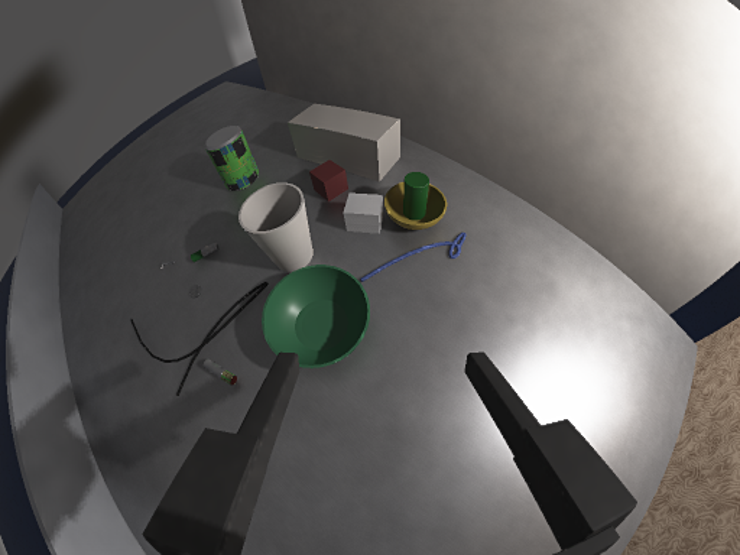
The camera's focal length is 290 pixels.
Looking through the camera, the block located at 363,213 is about 390 mm away.
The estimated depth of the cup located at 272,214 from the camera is 375 mm.
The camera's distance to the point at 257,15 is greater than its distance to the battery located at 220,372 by 391 mm.
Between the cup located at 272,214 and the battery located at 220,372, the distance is 220 mm.
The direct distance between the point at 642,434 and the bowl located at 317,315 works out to 498 mm.
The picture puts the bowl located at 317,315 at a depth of 358 mm.
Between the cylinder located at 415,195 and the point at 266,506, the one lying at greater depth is the cylinder located at 415,195.
